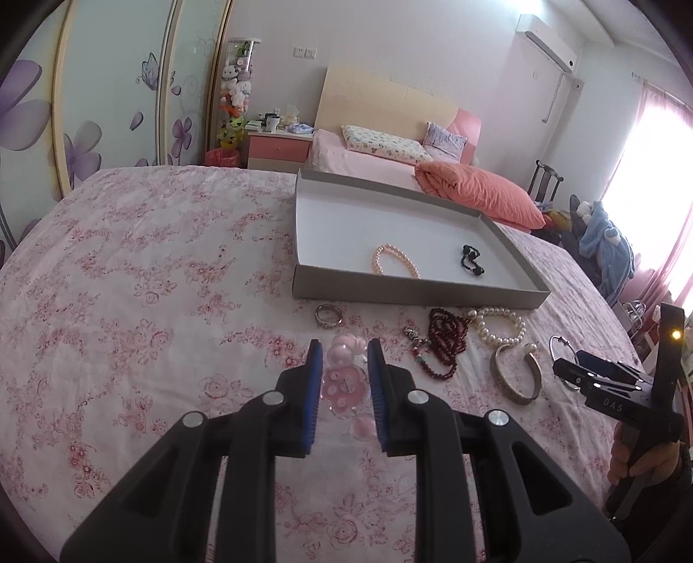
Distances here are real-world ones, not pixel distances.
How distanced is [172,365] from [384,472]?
15.1 centimetres

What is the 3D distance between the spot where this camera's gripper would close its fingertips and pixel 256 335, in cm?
8.1

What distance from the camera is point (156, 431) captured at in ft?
0.356

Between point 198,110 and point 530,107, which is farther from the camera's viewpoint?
point 530,107

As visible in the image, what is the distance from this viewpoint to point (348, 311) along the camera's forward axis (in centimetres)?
22.0

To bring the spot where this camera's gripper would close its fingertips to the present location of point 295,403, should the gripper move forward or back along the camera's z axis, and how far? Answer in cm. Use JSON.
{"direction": "back", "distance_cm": 5.7}

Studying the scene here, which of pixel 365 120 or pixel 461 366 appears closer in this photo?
pixel 461 366

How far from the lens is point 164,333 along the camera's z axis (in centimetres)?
15.7

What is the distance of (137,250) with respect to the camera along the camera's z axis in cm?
20.3

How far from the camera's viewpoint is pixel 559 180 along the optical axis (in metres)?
1.935

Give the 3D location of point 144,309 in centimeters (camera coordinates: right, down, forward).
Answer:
(-15.7, 2.1, 16.4)

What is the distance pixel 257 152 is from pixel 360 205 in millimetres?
1683

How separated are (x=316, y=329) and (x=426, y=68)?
2436 mm

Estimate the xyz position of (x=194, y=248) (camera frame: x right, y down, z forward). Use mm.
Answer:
(-146, -33, 226)

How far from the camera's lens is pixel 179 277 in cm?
19.6

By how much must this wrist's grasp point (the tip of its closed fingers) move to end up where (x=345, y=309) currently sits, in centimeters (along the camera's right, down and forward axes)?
(0.1, -1.2, 9.0)

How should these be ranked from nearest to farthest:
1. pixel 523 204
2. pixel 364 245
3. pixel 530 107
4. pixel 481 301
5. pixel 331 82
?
pixel 481 301 < pixel 364 245 < pixel 523 204 < pixel 331 82 < pixel 530 107

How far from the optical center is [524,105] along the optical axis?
184.1cm

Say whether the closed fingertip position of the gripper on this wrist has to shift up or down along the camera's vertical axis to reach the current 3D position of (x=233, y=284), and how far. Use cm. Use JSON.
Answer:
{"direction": "up", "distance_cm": 3.3}

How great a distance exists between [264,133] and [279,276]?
178.4 cm

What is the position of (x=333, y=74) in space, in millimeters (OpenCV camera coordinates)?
(-93, -1597, 1581)

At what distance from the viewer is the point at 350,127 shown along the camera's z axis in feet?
5.777

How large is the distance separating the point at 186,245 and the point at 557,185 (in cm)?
311.7

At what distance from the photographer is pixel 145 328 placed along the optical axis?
153 millimetres

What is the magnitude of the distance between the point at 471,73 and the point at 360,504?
2.776 meters

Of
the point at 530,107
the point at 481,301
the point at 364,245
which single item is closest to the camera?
the point at 481,301
